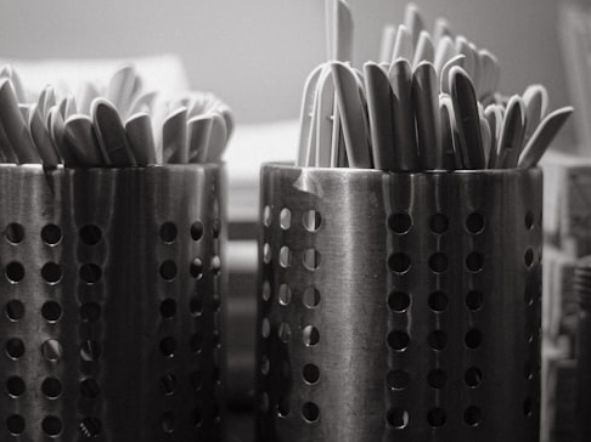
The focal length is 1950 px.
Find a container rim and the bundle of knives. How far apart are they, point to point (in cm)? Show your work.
Container rim: at (77, 170), depth ≈ 81.4 cm
Bundle of knives: at (416, 102), depth ≈ 80.8 cm
Gap in the image plane ≈ 14.4 cm
Depth gap = 81.4 - 80.8 = 0.6 cm
Total distance = √(gap in the image plane² + depth gap²) = √(14.4² + 0.6²) = 14.4 cm
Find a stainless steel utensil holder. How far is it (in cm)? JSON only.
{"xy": [399, 333], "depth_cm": 81.5}
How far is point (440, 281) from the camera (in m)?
0.81
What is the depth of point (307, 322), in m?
0.83
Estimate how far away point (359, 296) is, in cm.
81.5
